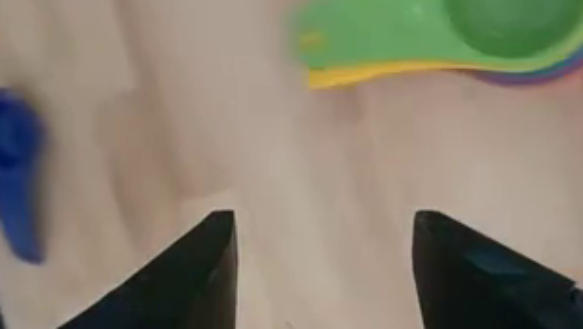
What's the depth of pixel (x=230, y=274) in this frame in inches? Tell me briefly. 3.7 inches from the camera.
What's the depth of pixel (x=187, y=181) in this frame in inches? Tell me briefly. 15.5 inches from the camera.
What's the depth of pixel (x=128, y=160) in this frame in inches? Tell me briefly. 16.1 inches from the camera.
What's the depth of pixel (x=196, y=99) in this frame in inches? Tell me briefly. 14.9 inches from the camera.
